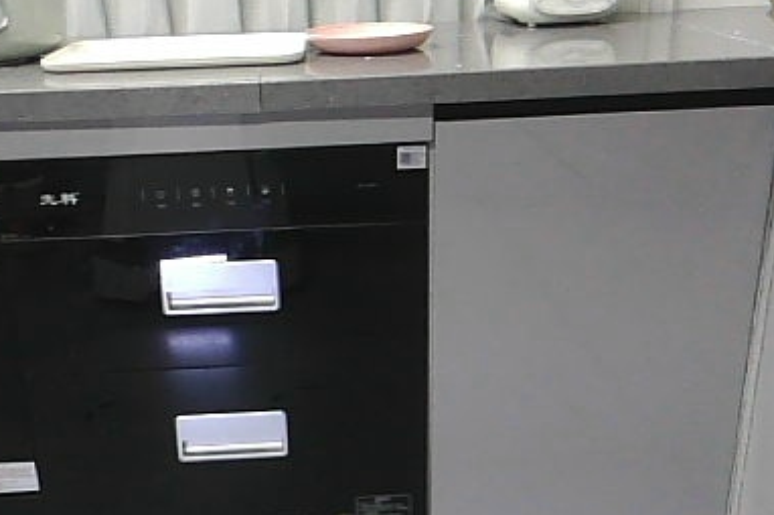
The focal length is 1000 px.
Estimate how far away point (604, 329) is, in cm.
145.3
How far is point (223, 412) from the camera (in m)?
1.487
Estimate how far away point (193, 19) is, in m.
1.859
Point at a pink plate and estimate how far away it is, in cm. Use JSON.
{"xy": [347, 37], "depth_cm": 145.5}
